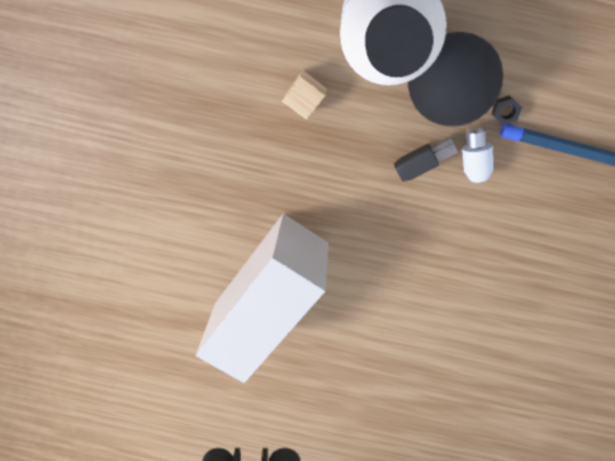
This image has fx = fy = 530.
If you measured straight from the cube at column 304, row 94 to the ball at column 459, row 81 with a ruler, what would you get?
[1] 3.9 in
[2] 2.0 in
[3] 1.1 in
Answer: 1
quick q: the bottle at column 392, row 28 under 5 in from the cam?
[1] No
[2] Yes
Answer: 1
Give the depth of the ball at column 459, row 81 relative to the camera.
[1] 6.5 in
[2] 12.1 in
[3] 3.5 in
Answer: 2
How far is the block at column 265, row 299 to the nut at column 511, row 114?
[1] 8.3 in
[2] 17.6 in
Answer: 1
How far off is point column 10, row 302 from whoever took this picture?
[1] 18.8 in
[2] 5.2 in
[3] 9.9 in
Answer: 1
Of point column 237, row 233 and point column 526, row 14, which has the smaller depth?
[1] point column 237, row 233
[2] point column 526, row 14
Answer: 2
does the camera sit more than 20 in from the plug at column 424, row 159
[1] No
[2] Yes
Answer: 1
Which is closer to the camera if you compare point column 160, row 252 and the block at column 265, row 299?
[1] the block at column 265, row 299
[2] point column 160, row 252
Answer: 1
